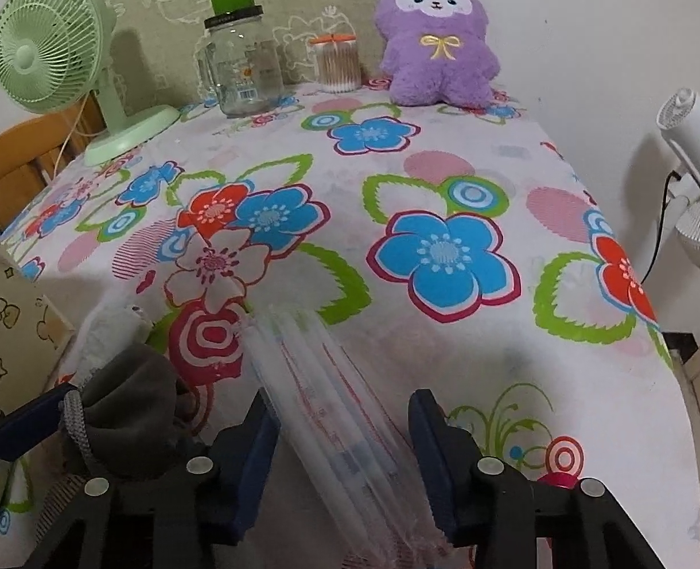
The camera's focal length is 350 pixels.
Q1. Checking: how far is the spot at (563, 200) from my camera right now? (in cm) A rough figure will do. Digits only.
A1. 22

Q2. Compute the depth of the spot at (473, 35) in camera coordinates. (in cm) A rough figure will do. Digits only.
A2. 31

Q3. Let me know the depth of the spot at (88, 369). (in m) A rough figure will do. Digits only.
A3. 0.13

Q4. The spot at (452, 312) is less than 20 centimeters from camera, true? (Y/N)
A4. Y

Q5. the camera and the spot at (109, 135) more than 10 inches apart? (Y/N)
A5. Y

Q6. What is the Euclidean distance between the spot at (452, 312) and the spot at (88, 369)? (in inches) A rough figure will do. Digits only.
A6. 7

